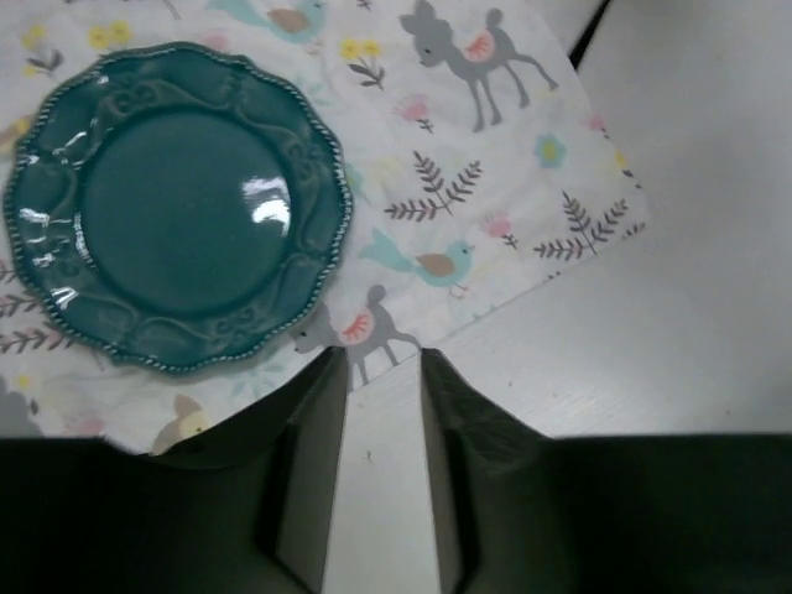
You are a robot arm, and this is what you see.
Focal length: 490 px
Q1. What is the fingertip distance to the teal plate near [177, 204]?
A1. I'd put it at 22.6 cm.

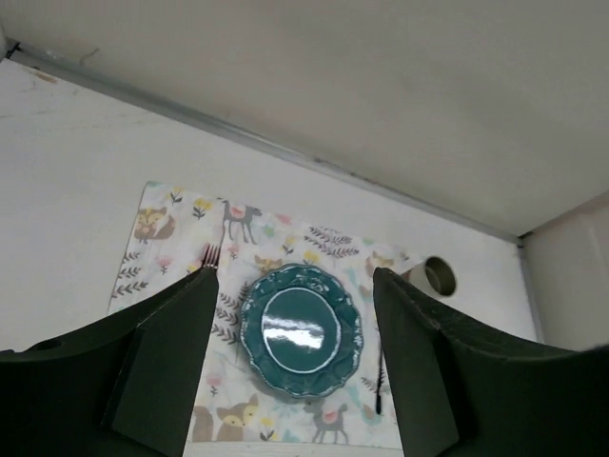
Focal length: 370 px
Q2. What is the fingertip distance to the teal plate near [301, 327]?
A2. I'd put it at 44.9 cm.

